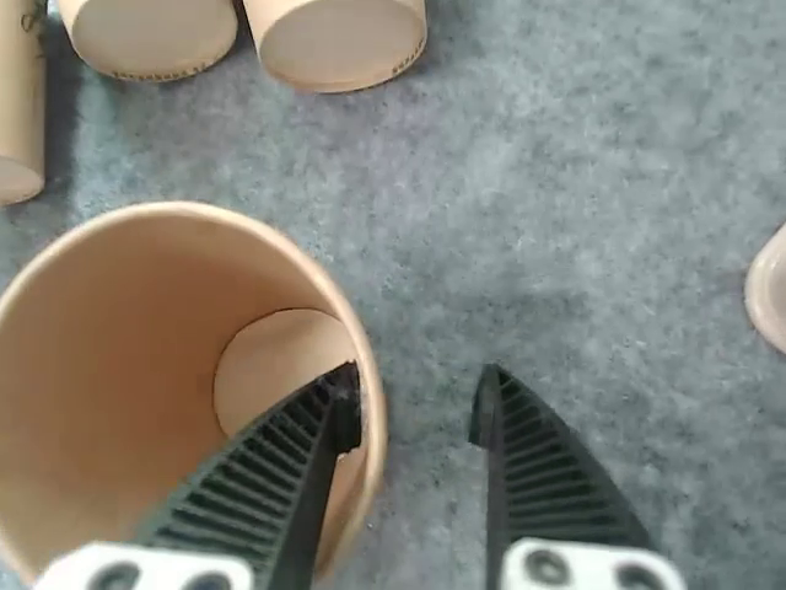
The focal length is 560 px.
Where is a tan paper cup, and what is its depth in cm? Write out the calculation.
Location: (323, 46)
Edge pixels: (257, 46), (424, 46)
Apparent size = 424 - 257 = 167 px
True size ~ 5.6 cm
Distance from the camera = focal length * true size / apparent size = 560 * 5.6 / 167 = 18.8 cm
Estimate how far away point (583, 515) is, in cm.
8.7
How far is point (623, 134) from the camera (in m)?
0.195
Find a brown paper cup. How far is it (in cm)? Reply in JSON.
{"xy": [22, 73], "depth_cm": 19.4}
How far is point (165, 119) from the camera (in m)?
0.226
